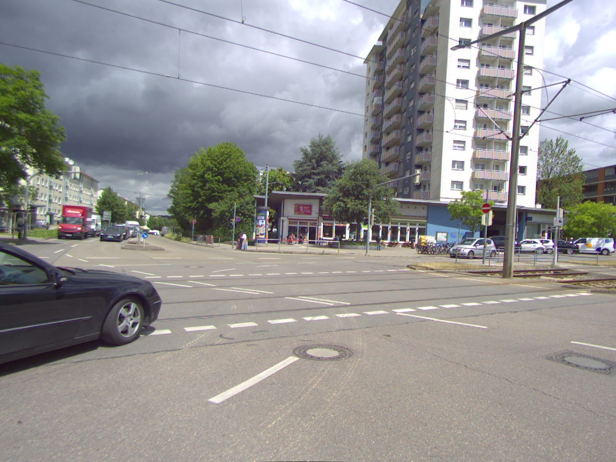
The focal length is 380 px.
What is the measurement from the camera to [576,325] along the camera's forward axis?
6.81 metres

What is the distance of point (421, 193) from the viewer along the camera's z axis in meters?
56.9

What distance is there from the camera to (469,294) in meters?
9.84

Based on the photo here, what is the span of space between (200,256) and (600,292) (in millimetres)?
16504

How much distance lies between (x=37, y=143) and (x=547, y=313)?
28500mm

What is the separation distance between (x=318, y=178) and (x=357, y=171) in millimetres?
30933

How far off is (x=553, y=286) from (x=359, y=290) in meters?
6.68

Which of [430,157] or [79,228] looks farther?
[430,157]

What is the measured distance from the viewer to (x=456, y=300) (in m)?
8.86

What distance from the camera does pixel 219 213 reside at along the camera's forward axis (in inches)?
2007

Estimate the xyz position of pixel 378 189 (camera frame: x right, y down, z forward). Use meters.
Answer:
(7.24, -4.05, 39.00)

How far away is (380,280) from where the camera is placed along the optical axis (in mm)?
12191

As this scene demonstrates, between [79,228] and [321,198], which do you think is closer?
[79,228]

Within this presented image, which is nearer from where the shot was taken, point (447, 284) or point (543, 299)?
point (543, 299)

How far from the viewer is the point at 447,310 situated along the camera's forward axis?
7667mm

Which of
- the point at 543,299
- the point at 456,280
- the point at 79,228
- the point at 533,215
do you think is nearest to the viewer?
the point at 543,299

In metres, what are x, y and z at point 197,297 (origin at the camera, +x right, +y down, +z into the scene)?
(-2.45, 1.42, 8.37)

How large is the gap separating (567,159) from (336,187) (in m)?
53.7

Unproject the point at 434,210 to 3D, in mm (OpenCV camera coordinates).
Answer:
(16523, -2621, 49965)

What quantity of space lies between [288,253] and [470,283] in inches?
576

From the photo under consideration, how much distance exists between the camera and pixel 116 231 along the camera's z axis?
120ft

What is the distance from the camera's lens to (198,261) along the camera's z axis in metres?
16.8

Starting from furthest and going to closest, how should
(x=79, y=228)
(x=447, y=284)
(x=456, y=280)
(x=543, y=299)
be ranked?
(x=79, y=228)
(x=456, y=280)
(x=447, y=284)
(x=543, y=299)
